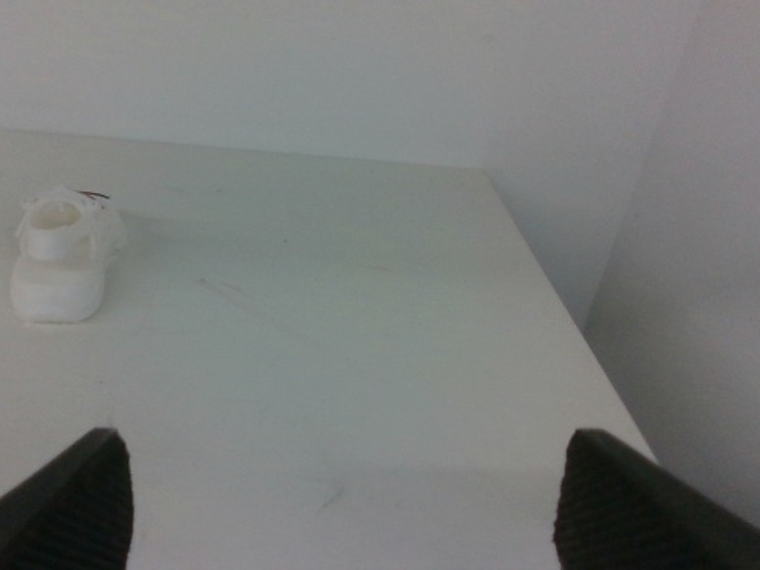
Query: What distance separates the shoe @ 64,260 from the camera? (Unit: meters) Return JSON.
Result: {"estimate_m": 0.411}
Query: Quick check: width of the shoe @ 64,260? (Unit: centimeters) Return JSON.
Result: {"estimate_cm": 5.2}
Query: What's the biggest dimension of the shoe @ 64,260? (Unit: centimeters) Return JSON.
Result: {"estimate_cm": 7.6}
